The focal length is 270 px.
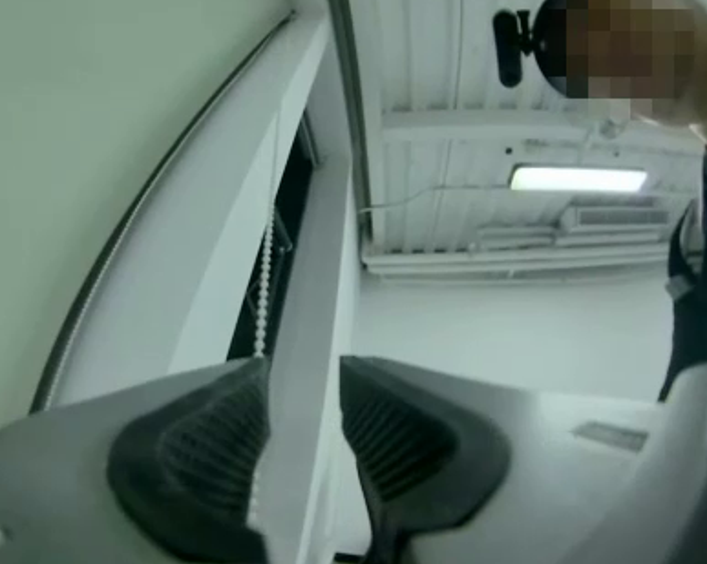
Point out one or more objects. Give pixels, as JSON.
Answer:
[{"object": "chain", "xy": [263, 292]}]

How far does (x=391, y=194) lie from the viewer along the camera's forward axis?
2.079 metres

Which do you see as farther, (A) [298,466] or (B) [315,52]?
(A) [298,466]

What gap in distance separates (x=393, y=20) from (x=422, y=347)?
229.4cm

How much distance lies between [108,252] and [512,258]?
2.589 m

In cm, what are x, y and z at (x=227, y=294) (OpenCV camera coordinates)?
(-13.3, 1.7, 27.5)

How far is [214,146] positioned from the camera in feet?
1.089

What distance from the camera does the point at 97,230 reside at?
0.209m

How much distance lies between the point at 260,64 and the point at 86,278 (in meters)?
0.603

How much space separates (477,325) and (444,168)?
138.1 cm

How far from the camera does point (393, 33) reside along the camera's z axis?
3.435ft

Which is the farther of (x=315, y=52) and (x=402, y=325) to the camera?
(x=402, y=325)

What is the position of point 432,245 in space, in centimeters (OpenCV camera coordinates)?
(76.0, -33.5, 266.0)

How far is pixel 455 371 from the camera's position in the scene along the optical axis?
2277 mm

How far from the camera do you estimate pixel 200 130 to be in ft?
1.183

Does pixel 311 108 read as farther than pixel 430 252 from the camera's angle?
No

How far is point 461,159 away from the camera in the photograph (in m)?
1.763

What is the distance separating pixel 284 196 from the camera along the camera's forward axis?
4.401ft
